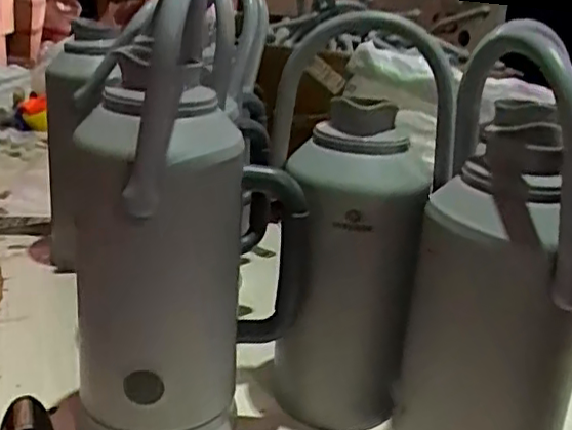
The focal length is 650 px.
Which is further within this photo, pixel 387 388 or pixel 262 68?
pixel 262 68

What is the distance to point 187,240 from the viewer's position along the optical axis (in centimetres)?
58.0

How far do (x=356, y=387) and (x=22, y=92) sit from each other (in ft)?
4.522

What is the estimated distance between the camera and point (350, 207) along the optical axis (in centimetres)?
60.8

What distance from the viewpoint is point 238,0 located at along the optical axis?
32.21 inches

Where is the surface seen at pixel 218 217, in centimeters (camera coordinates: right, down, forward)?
(-5.9, 0.2, 57.0)

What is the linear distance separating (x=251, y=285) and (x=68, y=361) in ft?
1.223

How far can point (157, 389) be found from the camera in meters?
0.609

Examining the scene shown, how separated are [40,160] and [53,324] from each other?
0.797 m

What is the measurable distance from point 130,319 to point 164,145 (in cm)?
19.7

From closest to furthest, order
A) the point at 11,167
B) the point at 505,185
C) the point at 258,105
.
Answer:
the point at 505,185 → the point at 258,105 → the point at 11,167

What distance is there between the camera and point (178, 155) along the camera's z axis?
0.537 m

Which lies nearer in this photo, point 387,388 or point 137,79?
point 137,79

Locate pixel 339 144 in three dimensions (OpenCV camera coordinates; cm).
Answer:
(5.3, -6.9, 63.6)

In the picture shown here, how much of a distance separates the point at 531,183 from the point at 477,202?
0.045 m

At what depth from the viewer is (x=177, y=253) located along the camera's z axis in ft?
1.937

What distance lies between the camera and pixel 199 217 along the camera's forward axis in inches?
22.10

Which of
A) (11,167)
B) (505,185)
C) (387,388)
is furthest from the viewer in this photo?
(11,167)

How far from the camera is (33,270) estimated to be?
1.041m

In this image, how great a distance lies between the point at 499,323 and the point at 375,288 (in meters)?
0.165

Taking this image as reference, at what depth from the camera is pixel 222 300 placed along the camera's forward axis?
25.12 inches

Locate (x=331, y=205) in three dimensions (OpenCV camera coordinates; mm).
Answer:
(43, -9, 613)

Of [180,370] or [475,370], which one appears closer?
[475,370]
